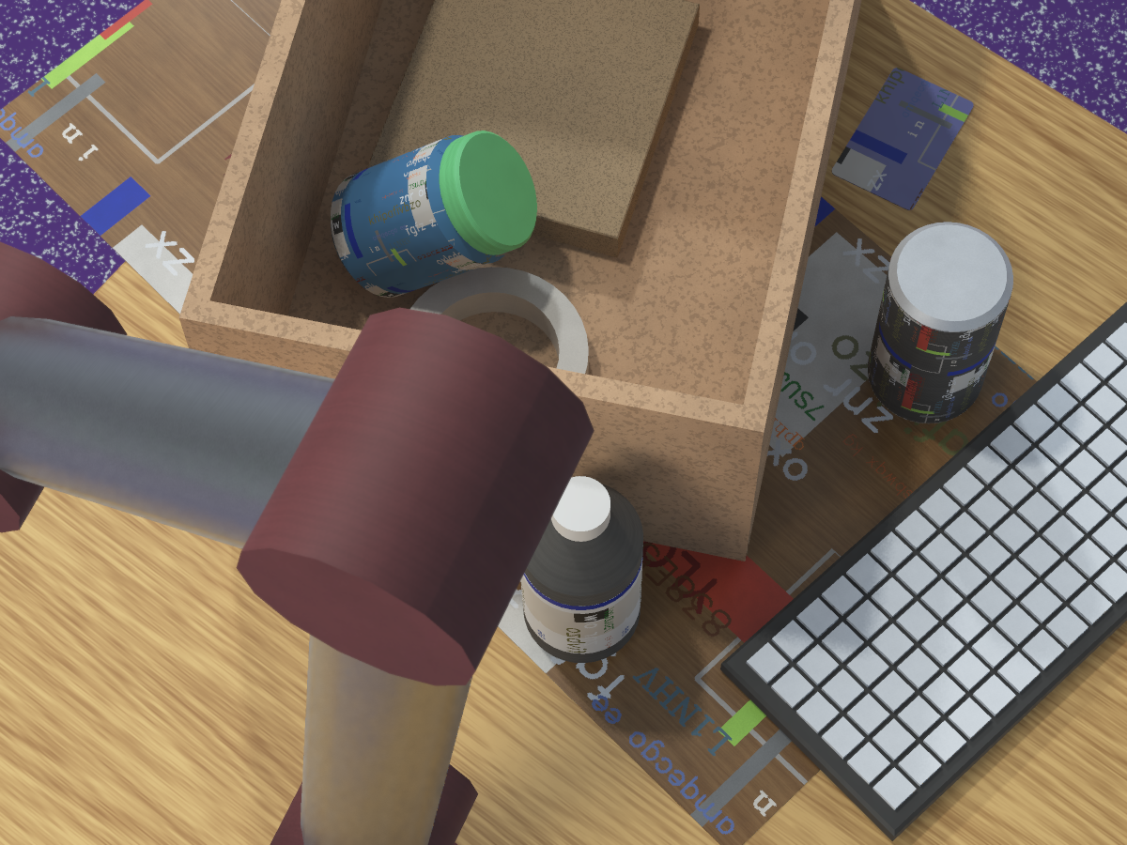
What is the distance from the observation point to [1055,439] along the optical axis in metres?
1.414

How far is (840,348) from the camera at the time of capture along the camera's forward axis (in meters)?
1.459

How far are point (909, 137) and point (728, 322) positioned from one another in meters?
0.168

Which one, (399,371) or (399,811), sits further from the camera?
(399,811)

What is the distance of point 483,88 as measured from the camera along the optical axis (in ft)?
4.936

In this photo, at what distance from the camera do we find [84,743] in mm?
1364

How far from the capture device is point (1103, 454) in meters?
1.410

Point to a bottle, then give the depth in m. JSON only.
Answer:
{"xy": [585, 575], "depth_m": 1.282}

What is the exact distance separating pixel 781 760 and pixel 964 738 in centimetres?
9.8

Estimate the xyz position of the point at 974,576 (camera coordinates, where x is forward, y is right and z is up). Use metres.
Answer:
(1.380, 0.224, -0.084)

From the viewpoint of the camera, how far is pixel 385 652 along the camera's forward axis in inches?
29.47

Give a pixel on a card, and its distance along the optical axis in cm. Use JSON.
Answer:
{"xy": [903, 138], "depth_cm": 151.8}

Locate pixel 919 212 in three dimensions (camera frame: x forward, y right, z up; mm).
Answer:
(1497, 210, 124)

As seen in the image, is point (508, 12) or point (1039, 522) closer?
point (1039, 522)

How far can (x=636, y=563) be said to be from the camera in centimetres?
129.5

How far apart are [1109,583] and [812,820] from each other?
0.209 m

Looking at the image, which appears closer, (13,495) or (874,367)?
(13,495)

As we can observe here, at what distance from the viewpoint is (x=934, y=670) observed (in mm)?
1358

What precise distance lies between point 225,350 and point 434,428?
60.4cm
